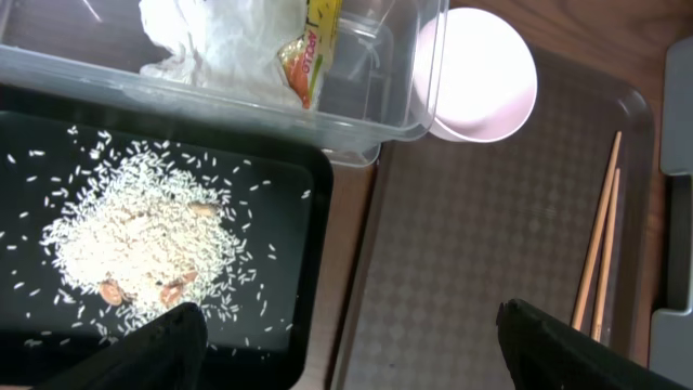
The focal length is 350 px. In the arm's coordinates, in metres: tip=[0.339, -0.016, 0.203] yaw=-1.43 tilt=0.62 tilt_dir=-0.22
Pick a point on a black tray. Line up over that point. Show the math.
Black tray: pixel (263, 366)
Spot straight below the gripper: (287, 262)
Error right in the image ≈ -0.017 m
Error up in the image ≈ -0.082 m
Image right, in the arm's axes = (cos(yaw), sin(yaw)) = (cos(-1.43), sin(-1.43)) = (0.140, -0.990)
Image up, in the arm's axes = (-sin(yaw), cos(yaw)) = (0.990, 0.140)
Move = error right * image right + error up * image up = -0.017 * (0.140, -0.990) + (-0.082) * (0.990, 0.140) = (-0.084, 0.005) m
New position = tip + move = (0.339, -0.016) + (-0.084, 0.005) = (0.255, -0.011) m
Distance to move = sqrt((-0.084)^2 + 0.005^2) = 0.084 m
Lined up to begin with (within 0.02 m)? 0.084 >= 0.02, so no
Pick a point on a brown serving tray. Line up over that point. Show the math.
Brown serving tray: pixel (484, 207)
Spot straight below the gripper: (287, 262)
Error right in the image ≈ 0.190 m
Error up in the image ≈ 0.053 m
Image right, in the arm's axes = (cos(yaw), sin(yaw)) = (cos(-1.43), sin(-1.43)) = (0.140, -0.990)
Image up, in the arm's axes = (-sin(yaw), cos(yaw)) = (0.990, 0.140)
Move = error right * image right + error up * image up = 0.190 * (0.140, -0.990) + 0.053 * (0.990, 0.140) = (0.079, -0.181) m
New position = tip + move = (0.339, -0.016) + (0.079, -0.181) = (0.418, -0.197) m
Distance to move = sqrt(0.079^2 + (-0.181)^2) = 0.197 m
Lined up to begin with (within 0.02 m)? 0.197 >= 0.02, so no
